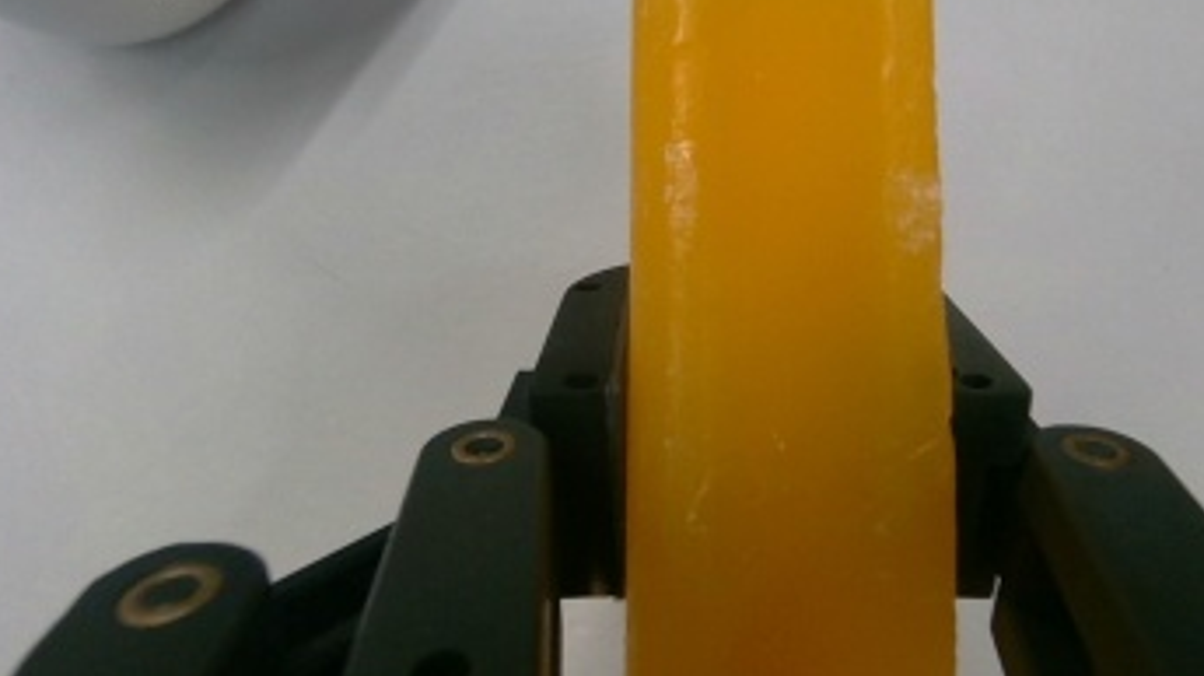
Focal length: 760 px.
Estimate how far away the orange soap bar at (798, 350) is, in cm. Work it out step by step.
True size ~ 3.3 cm
Endpoints: (631, 350), (946, 350)
Apparent size = 946 - 631 = 315 px
Distance = focal length * true size / apparent size = 760 * 3.3 / 315 = 8.0 cm
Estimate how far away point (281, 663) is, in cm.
6.3
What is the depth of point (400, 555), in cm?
6.1
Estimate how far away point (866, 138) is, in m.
0.08
